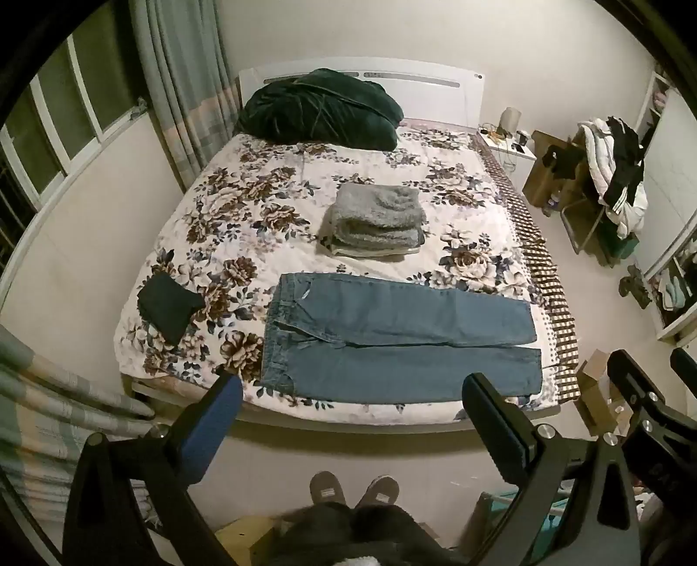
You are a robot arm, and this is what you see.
Distance from camera to the floral-quilted bed seen at (209, 209): does it exceed 200 centimeters? Return a boolean. False
Tell me if pixel (175, 130) is nearer to the camera than 180 centimeters. Return a boolean. True
Estimate the camera's range to pixel (462, 92). (Unit: cm) Somewhere near 137.6 centimeters.
